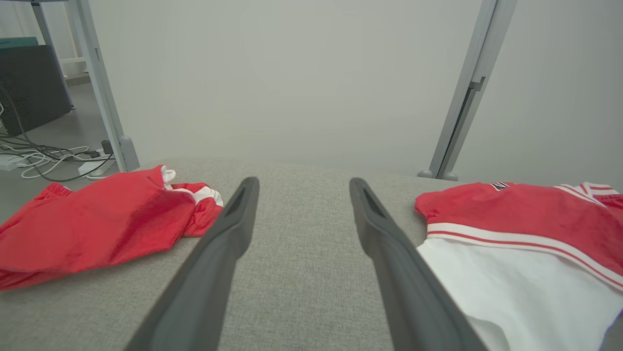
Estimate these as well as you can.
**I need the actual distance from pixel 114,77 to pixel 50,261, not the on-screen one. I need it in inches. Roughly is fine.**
28 in

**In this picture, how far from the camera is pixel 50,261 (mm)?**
176 mm

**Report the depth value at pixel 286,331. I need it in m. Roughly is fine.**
0.17 m

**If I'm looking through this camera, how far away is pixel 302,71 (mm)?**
603 mm

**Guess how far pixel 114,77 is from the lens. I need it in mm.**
681 mm

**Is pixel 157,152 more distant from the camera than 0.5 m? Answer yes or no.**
yes

